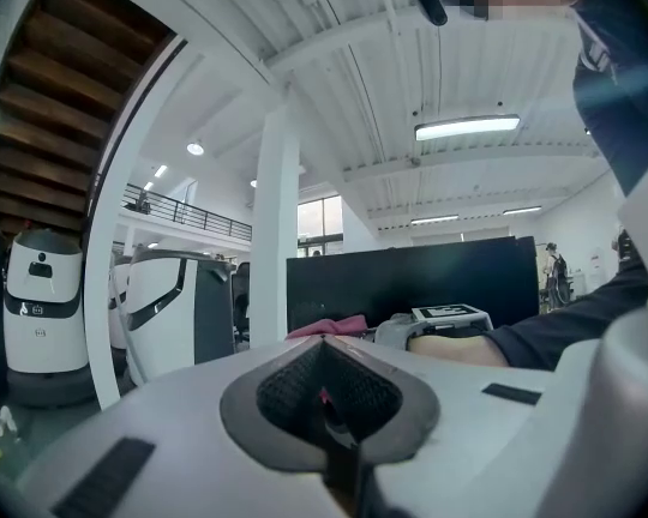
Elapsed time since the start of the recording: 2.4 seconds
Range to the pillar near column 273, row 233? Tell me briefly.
Roughly 110.8 cm.
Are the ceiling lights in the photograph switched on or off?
Switched on
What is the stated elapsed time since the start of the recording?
2.4 seconds
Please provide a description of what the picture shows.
The picture shows a wide-angle view of a bright, white indoor space with grey and white robot-like machines on the left, a dark panel and a pinkish cloth near the centre, a person's arm on the right, and part of the gripper in the foreground.
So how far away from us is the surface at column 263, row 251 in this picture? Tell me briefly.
I'd estimate 112.9 cm.
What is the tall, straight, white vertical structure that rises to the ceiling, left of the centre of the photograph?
A pillar
